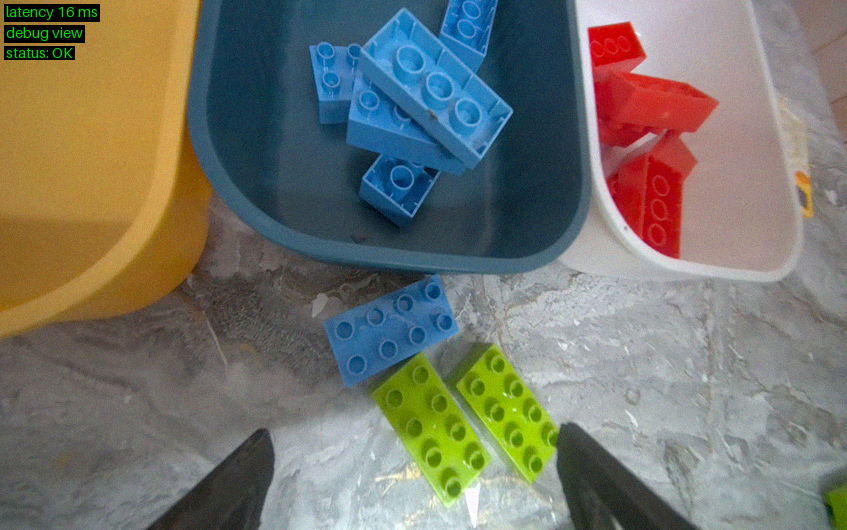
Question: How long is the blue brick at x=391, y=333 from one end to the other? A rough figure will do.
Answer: 6 centimetres

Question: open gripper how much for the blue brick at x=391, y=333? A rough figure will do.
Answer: 3 centimetres

